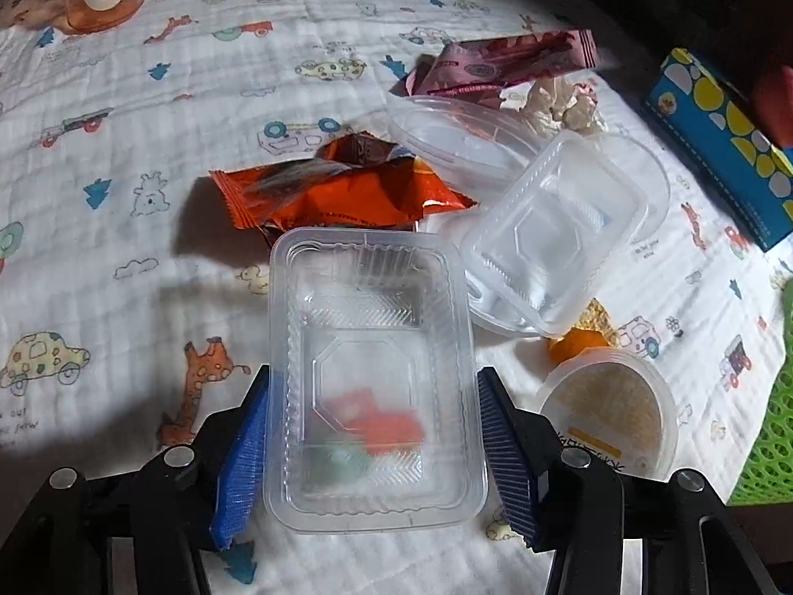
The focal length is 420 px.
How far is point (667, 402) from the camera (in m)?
0.119
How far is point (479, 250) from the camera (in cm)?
17.2
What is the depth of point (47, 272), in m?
0.149
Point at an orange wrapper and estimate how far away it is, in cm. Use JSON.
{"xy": [358, 179], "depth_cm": 17.2}
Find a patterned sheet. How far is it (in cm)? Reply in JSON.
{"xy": [28, 203], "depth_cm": 16.1}
